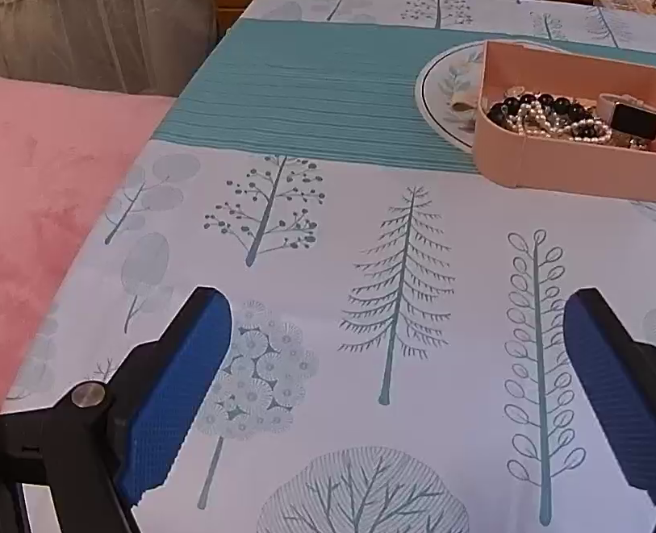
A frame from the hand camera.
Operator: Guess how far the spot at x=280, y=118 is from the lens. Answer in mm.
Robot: The spot at x=280, y=118 sits about 416 mm away.
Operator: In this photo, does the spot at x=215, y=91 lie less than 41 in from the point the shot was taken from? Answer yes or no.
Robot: yes
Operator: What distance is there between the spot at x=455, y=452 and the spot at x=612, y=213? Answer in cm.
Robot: 20.5 cm
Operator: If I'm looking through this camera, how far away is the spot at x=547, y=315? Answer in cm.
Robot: Around 27.7 cm.
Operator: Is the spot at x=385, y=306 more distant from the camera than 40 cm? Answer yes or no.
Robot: no
